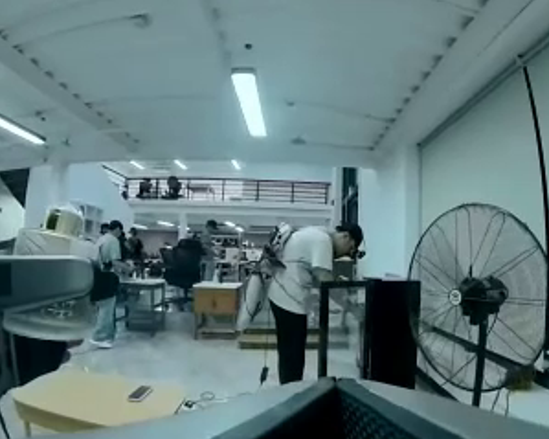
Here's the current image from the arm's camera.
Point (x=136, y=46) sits 2.31 meters from the camera.
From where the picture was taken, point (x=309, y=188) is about 5.00 meters away.
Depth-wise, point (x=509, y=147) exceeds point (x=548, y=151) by 0.36 meters.
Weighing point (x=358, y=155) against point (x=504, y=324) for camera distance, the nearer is point (x=504, y=324).
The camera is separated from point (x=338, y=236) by 1.92 meters.
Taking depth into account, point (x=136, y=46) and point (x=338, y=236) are 2.44 meters apart.
